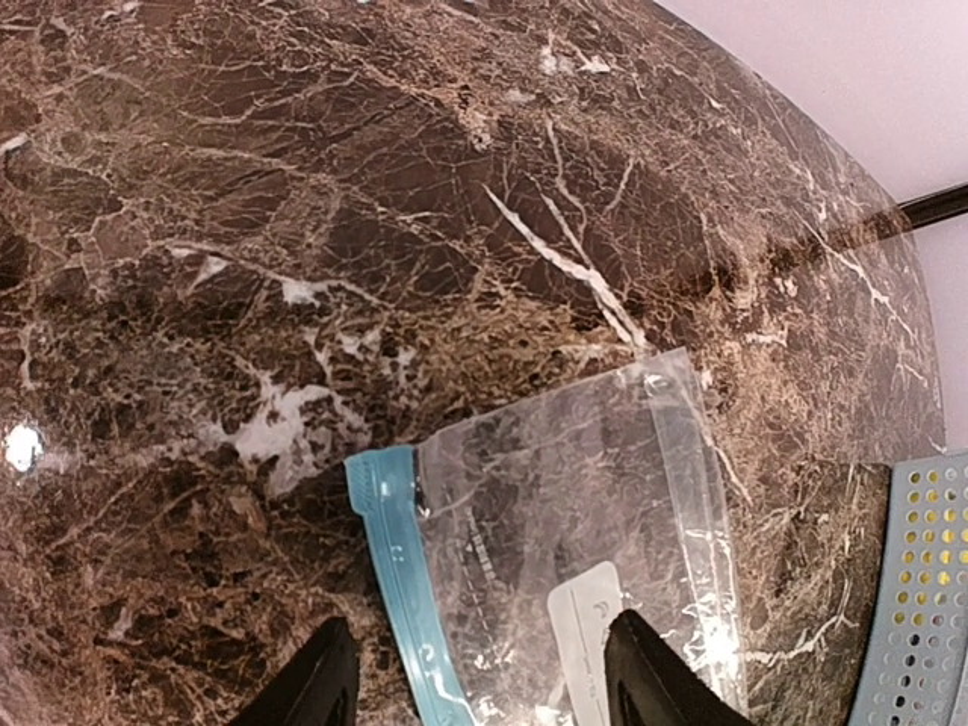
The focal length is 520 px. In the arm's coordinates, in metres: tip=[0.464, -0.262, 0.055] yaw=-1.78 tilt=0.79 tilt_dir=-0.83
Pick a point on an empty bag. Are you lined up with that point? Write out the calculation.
Empty bag: at (567, 546)
Spot straight below the gripper: (420, 606)
Gap right in the image: about 0.052 m
Gap up in the image: about 0.010 m
Image right, in the arm's axes = (cos(yaw), sin(yaw)) = (cos(-1.78), sin(-1.78)) = (-0.208, -0.978)
Image up, in the arm's axes = (-sin(yaw), cos(yaw)) = (0.978, -0.208)
Move = gap right * image right + gap up * image up = 0.052 * (-0.208, -0.978) + 0.010 * (0.978, -0.208) = (-0.001, -0.053) m
Target = tip + move = (0.464, -0.262) + (-0.001, -0.053) = (0.463, -0.315) m
Length of the move = sqrt((-0.001)^2 + (-0.053)^2) = 0.053 m
Lined up (within 0.02 m)? 0.053 >= 0.02, so no
